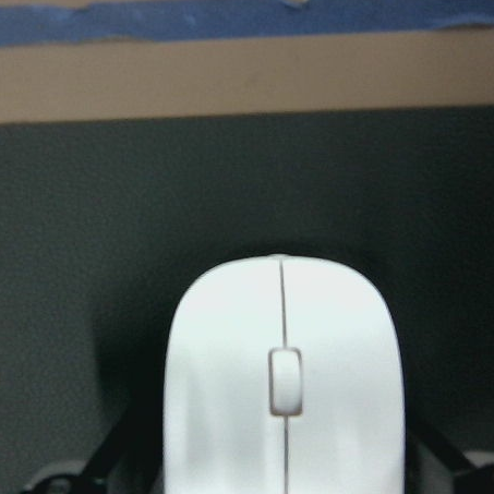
Input: In this image, is the mouse seen at [282, 387] less than 7 cm from the tips of the fingers?
Output: yes
